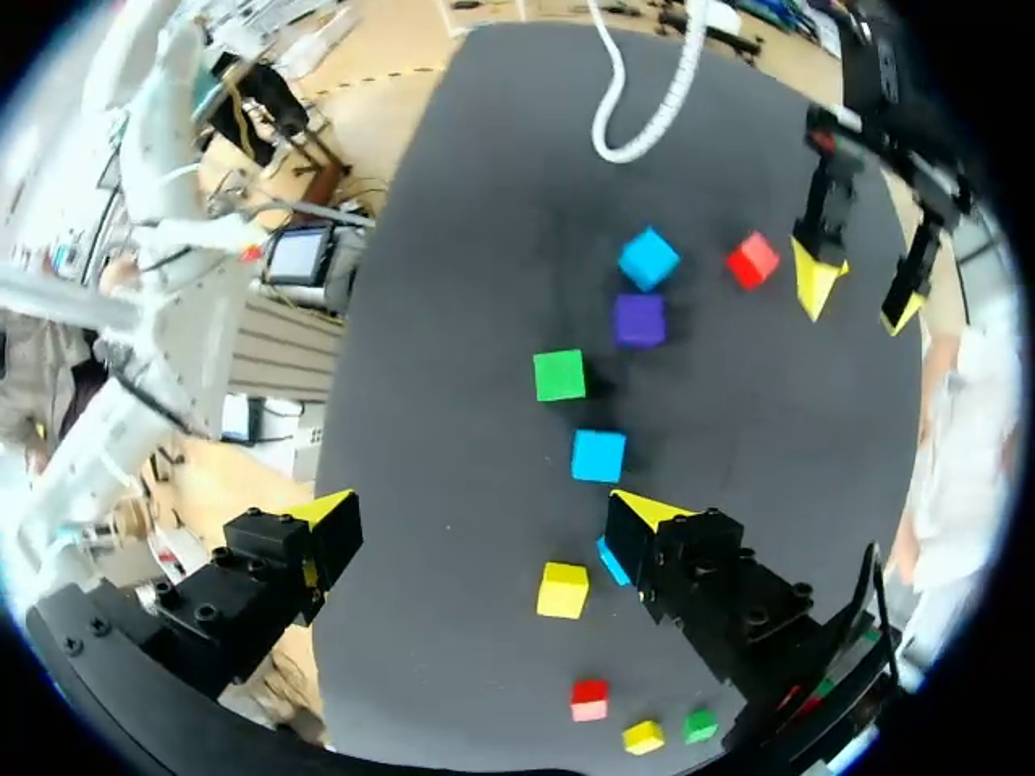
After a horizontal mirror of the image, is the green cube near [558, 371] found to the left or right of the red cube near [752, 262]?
right
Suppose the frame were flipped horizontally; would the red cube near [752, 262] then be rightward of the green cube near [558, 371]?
no
